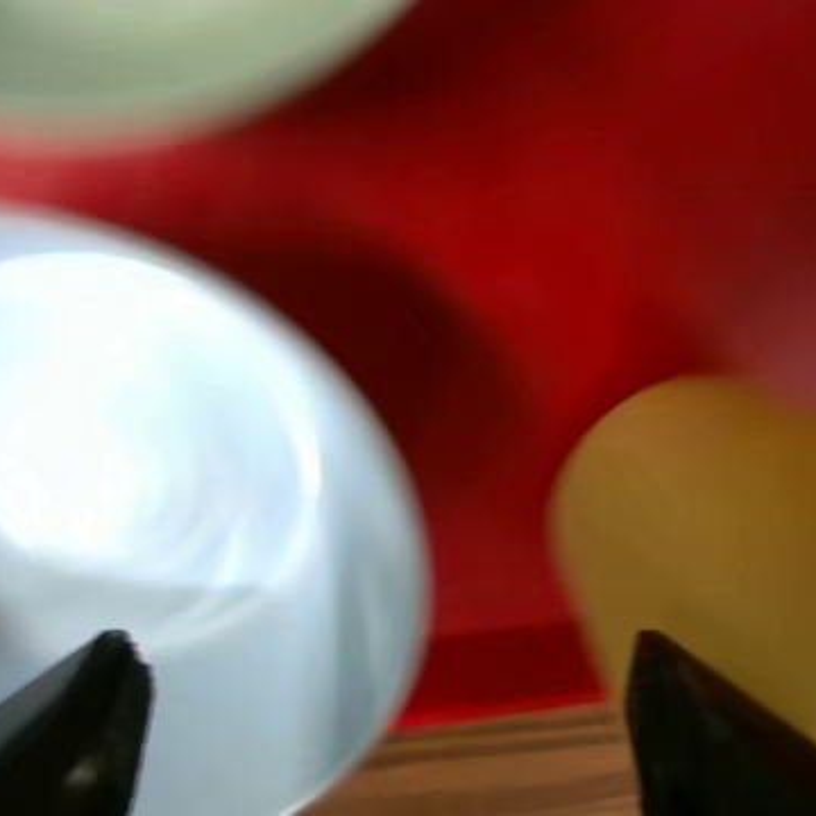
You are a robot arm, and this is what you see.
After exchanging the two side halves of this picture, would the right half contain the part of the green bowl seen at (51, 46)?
Yes

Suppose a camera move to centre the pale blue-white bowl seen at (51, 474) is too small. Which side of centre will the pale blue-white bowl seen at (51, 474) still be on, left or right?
Left

